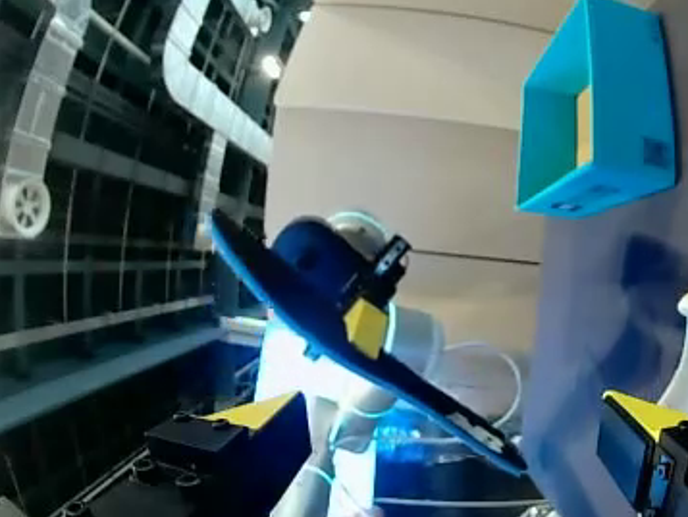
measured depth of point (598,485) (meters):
0.5
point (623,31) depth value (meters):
0.4
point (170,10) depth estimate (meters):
4.1
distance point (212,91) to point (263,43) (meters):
1.4
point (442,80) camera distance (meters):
1.9
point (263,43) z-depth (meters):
6.1
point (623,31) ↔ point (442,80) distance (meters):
1.6
